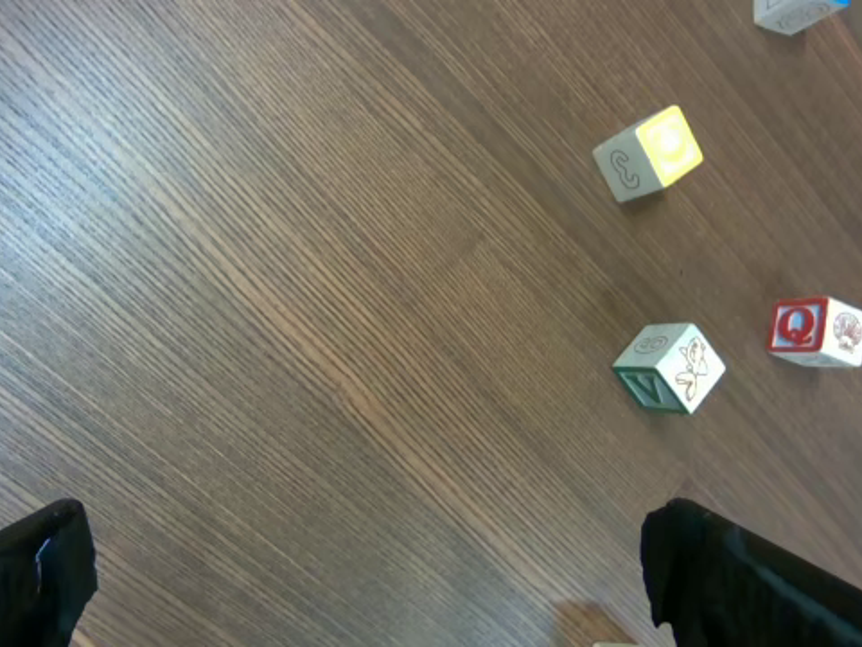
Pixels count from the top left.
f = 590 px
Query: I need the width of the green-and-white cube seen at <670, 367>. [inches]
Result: The green-and-white cube seen at <670, 367>: about 1.7 in.
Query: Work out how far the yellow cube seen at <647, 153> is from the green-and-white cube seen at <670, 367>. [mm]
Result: roughly 97 mm
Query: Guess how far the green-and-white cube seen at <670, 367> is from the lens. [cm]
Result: Roughly 25.8 cm from the viewpoint.
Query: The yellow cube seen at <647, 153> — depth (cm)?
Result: 26.1 cm.
